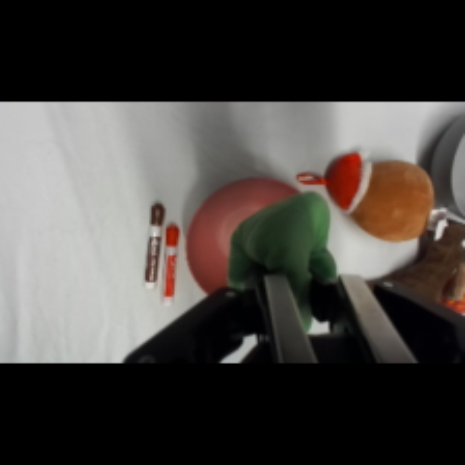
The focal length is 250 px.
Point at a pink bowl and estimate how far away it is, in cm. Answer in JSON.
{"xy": [210, 231], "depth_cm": 35.1}
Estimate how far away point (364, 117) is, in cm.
34.1
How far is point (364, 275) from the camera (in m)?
0.406
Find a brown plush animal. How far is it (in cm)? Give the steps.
Pixel: (391, 200)
Endpoints: (341, 160), (426, 224)
Apparent span = √((426 − 341)² + (224 − 160)²) = 106 px
Real span ≈ 12.9 cm
Distance = focal length × real span ÷ apparent span = 250 × 12.9 ÷ 106 = 30.4 cm
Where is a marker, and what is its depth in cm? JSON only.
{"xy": [171, 231], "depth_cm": 35.0}
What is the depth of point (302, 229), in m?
0.135
